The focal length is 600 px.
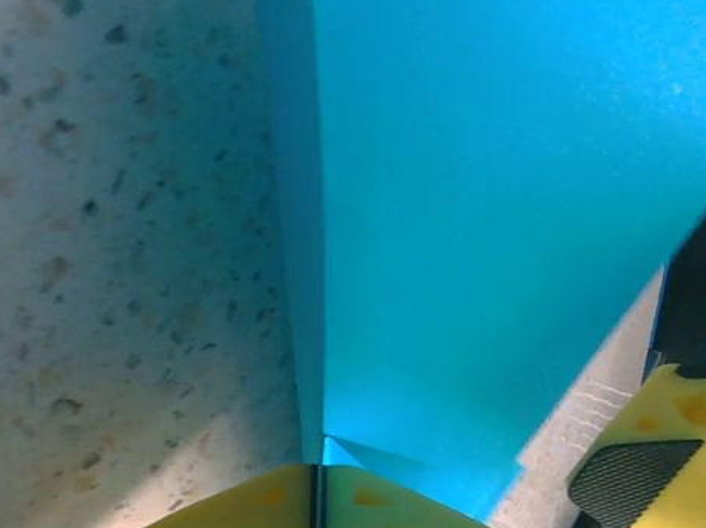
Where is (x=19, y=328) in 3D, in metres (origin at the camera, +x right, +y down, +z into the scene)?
(-0.041, 0.008, 0.071)

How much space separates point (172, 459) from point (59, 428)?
2.3cm

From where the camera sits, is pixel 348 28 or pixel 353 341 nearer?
pixel 348 28

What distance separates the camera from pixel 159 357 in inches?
3.58

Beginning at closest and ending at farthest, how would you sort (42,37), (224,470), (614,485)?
(42,37)
(224,470)
(614,485)

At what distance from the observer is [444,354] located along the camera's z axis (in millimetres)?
99

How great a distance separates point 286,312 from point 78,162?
0.167 ft

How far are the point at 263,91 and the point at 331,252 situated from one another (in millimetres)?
30

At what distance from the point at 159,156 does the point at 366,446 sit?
6.2 cm

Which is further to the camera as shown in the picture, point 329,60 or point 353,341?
point 353,341

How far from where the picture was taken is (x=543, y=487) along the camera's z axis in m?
0.325

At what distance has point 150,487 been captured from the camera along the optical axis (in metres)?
0.095

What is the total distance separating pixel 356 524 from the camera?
0.071 meters

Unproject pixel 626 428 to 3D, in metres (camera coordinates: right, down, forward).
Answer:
(0.058, 0.035, 0.131)

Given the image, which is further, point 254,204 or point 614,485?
point 614,485

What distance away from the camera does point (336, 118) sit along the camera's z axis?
3.05 inches

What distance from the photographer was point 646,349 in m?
0.534

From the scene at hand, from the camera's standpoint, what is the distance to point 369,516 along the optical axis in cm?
7.3

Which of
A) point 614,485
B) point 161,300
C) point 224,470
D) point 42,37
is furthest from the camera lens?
point 614,485

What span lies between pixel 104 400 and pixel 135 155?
35mm

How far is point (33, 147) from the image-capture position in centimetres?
6.8

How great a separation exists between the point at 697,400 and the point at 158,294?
0.390 ft

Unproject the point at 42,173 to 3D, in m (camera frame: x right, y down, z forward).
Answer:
(-0.037, -0.011, 0.070)
